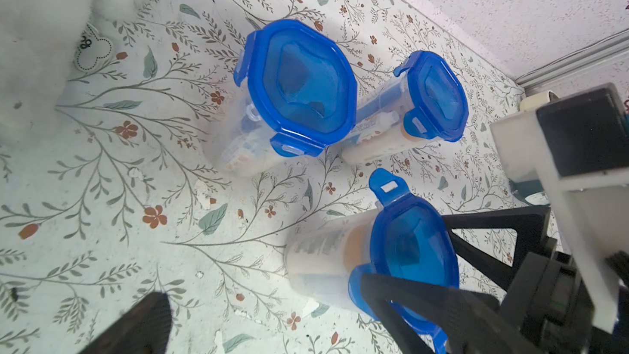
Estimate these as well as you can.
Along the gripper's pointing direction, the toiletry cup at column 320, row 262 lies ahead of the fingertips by 11.1 cm.
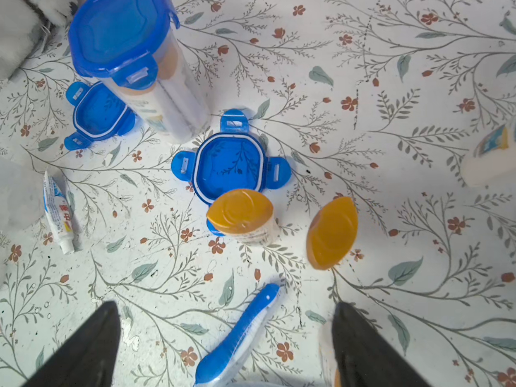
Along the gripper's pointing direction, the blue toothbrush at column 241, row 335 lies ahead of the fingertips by 9.2 cm.
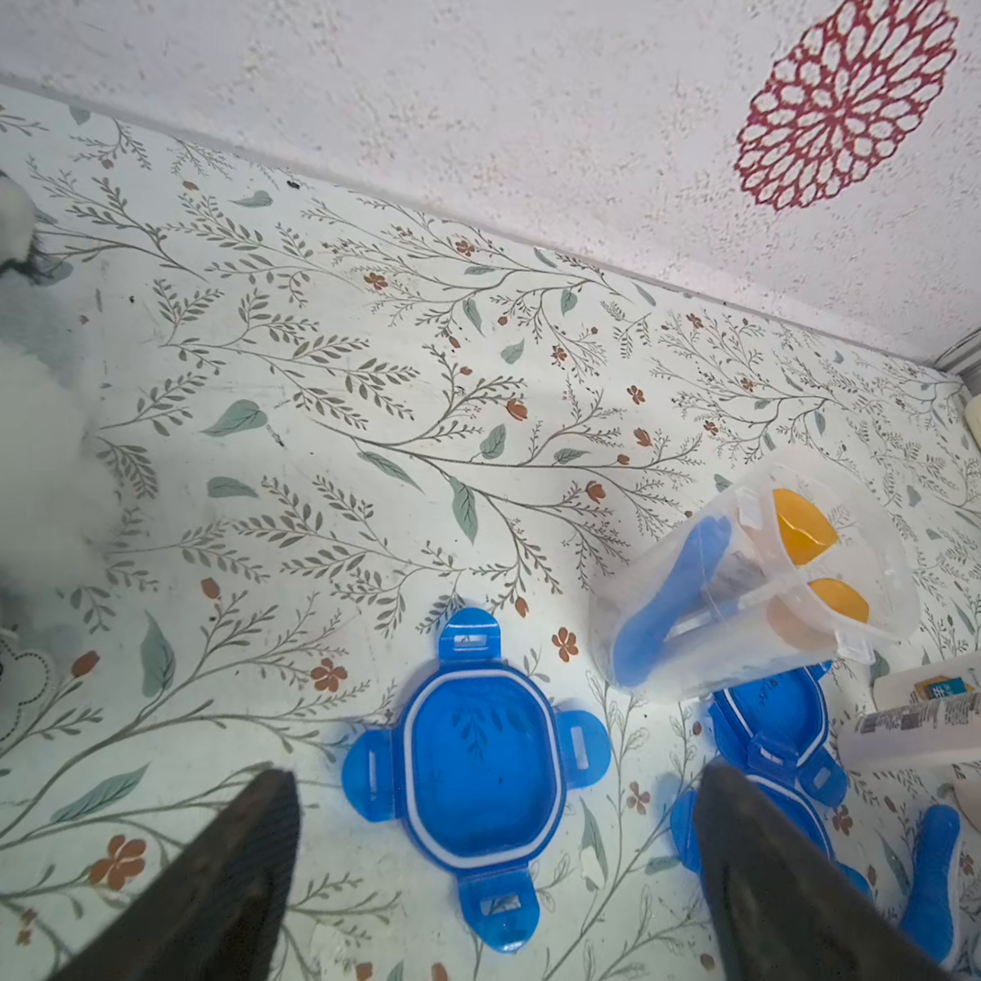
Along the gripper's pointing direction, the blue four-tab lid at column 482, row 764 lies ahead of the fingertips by 10.9 cm.
